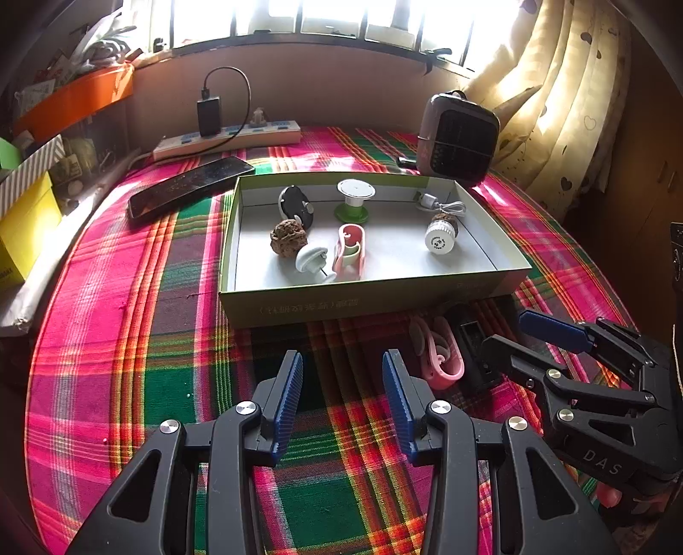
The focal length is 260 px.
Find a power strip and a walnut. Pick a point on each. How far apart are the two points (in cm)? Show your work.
Power strip: pixel (273, 133), depth ≈ 36.4 cm
Walnut: pixel (288, 238), depth ≈ 18.2 cm
Difference across the image ≈ 22.9 cm
Depth difference = 36.4 - 18.2 = 18.2 cm
Straight-line distance = √(difference across the image² + depth difference²) = √(22.9² + 18.2²) = 29.3 cm
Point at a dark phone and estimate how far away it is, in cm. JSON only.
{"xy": [212, 178], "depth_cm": 26.6}
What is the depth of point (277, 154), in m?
0.350
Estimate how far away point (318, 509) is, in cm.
9.8
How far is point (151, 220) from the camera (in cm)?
22.2
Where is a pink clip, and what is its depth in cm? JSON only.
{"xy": [442, 365], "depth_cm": 14.9}
